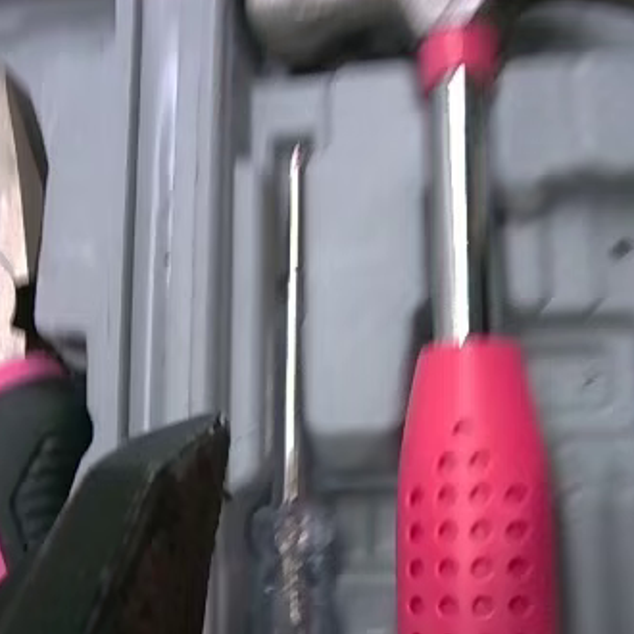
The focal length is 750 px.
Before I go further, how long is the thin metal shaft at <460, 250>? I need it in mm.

approximately 45 millimetres

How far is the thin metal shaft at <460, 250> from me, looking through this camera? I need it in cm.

approximately 12.0 centimetres

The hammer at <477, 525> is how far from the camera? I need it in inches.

approximately 4.2 inches

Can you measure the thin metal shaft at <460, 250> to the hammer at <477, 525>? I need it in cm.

approximately 4.4 centimetres

